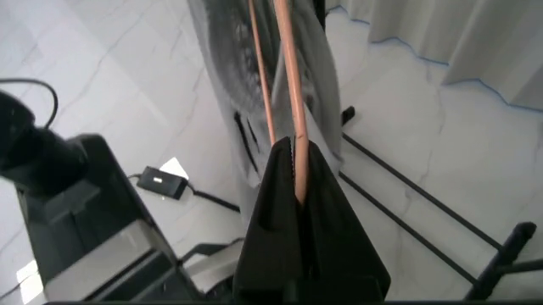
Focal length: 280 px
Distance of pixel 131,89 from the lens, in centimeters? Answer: Approx. 151.4 centimeters.
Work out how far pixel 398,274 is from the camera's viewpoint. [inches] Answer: Approx. 35.1 inches.
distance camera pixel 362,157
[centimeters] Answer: Approx. 110.4 centimeters.
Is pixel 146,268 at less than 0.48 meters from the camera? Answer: Yes.
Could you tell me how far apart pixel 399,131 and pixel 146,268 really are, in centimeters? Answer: Approx. 107.1 centimeters.
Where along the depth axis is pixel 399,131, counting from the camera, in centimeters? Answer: Approx. 112.8 centimeters.
